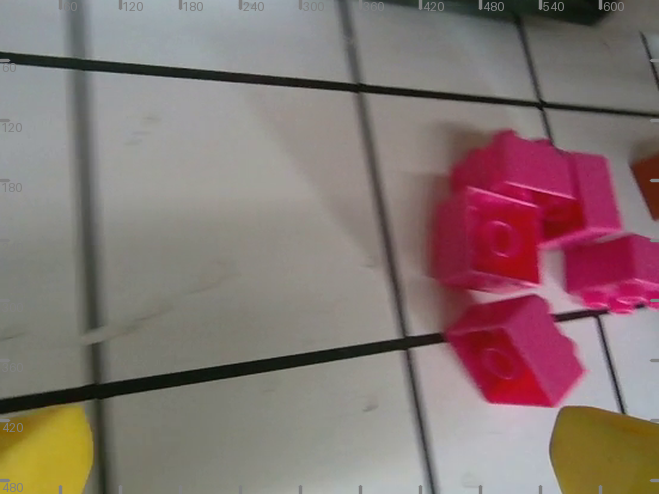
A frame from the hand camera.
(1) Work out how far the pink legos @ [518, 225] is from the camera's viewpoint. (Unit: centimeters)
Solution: 17.3
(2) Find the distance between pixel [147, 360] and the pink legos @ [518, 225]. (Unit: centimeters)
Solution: 13.3
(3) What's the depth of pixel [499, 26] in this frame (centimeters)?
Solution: 23.3
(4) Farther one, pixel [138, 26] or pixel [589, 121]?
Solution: pixel [589, 121]
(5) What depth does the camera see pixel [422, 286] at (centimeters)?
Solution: 17.7
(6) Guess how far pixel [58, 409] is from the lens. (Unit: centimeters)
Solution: 8.4
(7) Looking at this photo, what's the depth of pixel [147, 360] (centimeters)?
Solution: 13.2
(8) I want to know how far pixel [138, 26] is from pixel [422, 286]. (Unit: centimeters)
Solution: 13.4
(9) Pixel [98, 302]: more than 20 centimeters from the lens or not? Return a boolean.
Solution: false
